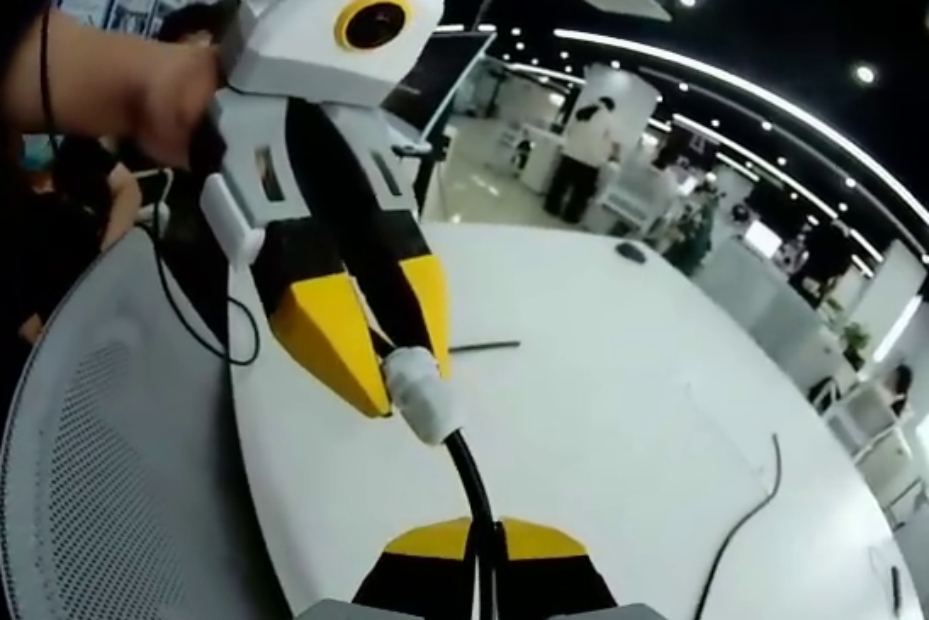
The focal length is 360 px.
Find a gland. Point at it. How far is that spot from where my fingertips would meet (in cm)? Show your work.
Where the fingertips would meet: pixel (482, 509), depth ≈ 12.5 cm
Gland: pixel (423, 391), depth ≈ 11.2 cm
Ahead = object depth - fingertip depth = 11.2 - 12.5 = -1.3 cm
Right of the fingertips ≈ -1.9 cm
Down from the fingertips ≈ -4.7 cm
Straight-line distance = √(ahead² + right² + down²) = √((-1.3)² + (-1.9)² + (-4.7)²) = 5.2 cm
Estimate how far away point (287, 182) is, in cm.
10.1
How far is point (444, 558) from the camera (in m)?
0.08
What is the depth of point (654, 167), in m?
2.48
